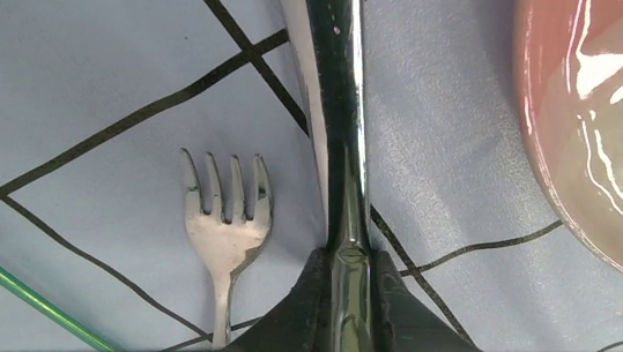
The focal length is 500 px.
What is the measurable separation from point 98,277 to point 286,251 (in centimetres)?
6.1

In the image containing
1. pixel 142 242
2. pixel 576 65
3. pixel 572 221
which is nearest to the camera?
pixel 576 65

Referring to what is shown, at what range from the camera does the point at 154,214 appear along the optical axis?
5.50 inches

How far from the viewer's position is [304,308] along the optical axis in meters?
0.095

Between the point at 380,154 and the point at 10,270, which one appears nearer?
the point at 380,154

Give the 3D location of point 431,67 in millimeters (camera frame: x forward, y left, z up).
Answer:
(105, -26, 23)

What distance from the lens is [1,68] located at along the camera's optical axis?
0.365 ft

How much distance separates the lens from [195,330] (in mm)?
180

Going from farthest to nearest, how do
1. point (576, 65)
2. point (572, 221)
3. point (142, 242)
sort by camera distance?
point (142, 242), point (572, 221), point (576, 65)

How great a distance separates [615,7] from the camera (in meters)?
0.085

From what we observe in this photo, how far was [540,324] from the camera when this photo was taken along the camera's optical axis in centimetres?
17.1

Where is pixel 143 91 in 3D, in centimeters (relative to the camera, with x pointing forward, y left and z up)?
(11.3, 3.6, 1.8)

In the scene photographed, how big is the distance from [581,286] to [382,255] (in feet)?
0.242

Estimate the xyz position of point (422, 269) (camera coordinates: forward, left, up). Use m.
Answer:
(0.151, -0.035, -0.029)

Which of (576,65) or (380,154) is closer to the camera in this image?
(576,65)

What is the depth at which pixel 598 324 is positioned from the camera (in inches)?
6.68

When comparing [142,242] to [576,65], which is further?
[142,242]

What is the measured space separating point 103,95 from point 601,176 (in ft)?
0.377

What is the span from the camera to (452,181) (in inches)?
4.98

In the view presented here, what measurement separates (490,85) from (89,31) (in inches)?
3.30

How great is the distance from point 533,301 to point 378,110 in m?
0.097

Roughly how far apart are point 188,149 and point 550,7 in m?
0.084

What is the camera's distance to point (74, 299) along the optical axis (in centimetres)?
16.9
